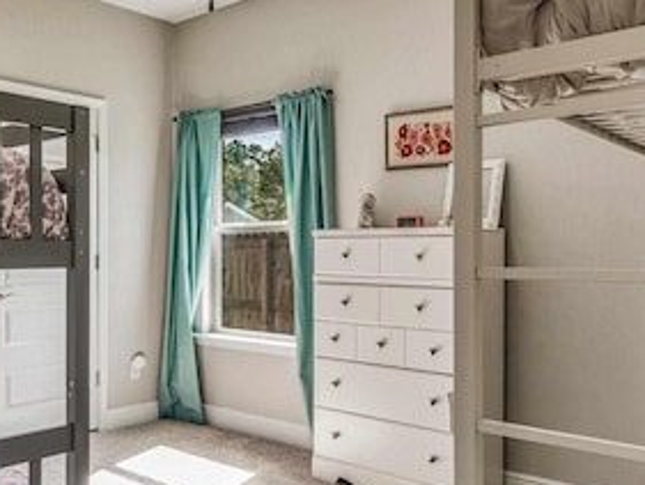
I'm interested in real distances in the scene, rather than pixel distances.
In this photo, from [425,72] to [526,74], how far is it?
2.24 meters

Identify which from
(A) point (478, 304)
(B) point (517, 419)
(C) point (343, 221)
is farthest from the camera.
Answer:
(C) point (343, 221)

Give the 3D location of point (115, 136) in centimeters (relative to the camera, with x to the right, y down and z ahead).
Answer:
(-138, -70, 438)

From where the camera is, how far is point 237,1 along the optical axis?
14.3 feet

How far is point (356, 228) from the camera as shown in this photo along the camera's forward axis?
3622 millimetres

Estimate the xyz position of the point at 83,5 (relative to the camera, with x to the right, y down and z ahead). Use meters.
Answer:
(-1.53, -1.49, 4.20)

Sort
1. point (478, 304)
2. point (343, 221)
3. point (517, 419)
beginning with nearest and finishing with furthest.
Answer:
point (478, 304) → point (517, 419) → point (343, 221)

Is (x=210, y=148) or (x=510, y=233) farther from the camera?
(x=210, y=148)

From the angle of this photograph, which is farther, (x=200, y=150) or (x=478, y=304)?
(x=200, y=150)

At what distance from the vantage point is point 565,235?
321 cm

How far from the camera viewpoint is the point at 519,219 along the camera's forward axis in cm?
334

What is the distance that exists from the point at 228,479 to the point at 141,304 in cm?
158

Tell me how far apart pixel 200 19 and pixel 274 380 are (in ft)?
8.05

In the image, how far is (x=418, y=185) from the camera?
365 centimetres

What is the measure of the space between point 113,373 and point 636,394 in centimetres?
297

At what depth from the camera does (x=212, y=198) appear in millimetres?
4499

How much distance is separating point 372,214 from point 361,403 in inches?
39.0

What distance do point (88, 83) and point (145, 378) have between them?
1983 millimetres

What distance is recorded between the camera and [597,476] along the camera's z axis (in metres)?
3.09

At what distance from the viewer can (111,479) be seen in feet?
10.8

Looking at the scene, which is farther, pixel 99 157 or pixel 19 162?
pixel 99 157

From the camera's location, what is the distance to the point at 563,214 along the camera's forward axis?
3.22m

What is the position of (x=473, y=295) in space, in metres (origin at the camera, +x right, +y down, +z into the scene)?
(0.31, 0.11, 1.50)
